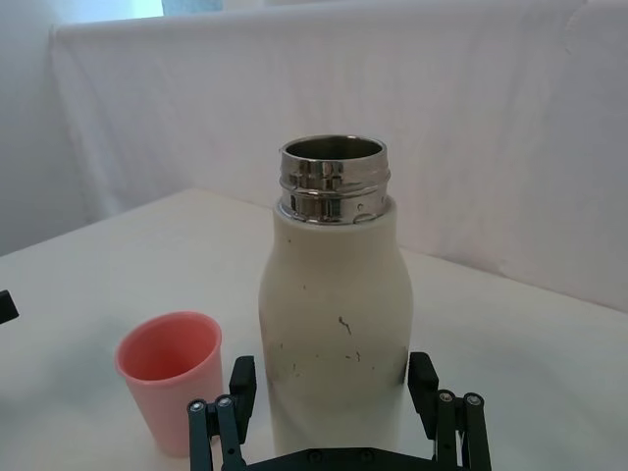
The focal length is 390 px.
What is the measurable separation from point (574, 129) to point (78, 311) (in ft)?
1.782

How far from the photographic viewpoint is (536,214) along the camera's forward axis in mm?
412

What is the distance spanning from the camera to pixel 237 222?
2.051 feet

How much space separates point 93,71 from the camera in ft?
2.547

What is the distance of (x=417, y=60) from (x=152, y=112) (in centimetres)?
52.0

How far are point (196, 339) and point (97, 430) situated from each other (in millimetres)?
107

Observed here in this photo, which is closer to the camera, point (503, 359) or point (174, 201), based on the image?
point (503, 359)

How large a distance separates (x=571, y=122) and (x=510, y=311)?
0.641 ft

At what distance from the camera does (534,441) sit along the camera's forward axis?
10.83 inches

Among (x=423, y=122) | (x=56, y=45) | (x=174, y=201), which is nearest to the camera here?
(x=423, y=122)

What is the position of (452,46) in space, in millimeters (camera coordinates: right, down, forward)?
(138, -199, 390)

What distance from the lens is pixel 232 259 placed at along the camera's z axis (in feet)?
1.711

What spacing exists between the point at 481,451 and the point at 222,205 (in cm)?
62.1

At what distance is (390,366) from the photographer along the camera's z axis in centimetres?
16.3

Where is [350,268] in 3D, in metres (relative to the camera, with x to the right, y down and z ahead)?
(0.012, 0.009, 0.135)

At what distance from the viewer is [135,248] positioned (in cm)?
55.5

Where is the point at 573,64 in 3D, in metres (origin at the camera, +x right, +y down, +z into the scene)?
(0.228, -0.158, 0.340)

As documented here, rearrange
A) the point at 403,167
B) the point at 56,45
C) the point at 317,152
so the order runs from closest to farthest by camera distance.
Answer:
1. the point at 317,152
2. the point at 403,167
3. the point at 56,45

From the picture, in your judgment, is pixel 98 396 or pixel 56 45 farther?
pixel 56 45

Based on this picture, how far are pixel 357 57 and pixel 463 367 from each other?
35.7cm

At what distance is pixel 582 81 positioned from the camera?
34.1cm

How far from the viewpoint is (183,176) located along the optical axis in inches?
29.61

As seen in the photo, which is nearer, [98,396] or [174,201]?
[98,396]
